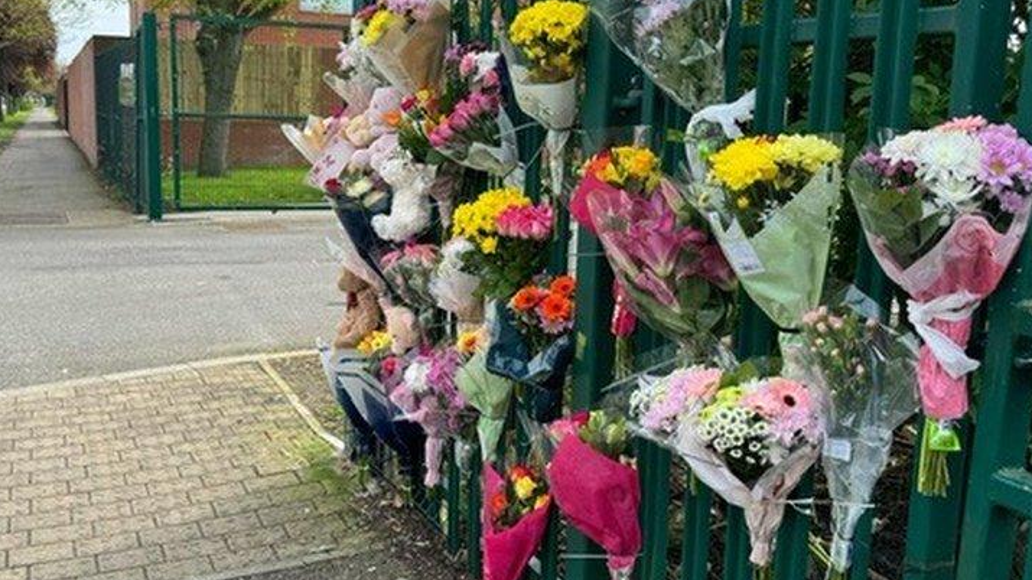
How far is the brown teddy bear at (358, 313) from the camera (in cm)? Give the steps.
Edges: (348, 268), (342, 349)
Actual span: about 33.9 cm
Apparent span = sqrt((348 - 342)^2 + (349 - 268)^2) = 81 px
Focal length: about 950 px
Depth = focal length * actual span / apparent span = 950 * 33.9 / 81 = 397.6 cm
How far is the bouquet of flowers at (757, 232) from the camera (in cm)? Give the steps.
Edges: (782, 133), (782, 329)
Actual span: about 37.2 cm
Apparent span = 329 - 133 = 196 px
Depth = focal length * actual span / apparent span = 950 * 37.2 / 196 = 180.3 cm
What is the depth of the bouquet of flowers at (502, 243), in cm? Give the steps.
Edges: (502, 187), (502, 299)
Actual span: about 32.9 cm
Apparent span = 299 - 187 = 112 px
Depth = focal length * actual span / apparent span = 950 * 32.9 / 112 = 279.1 cm
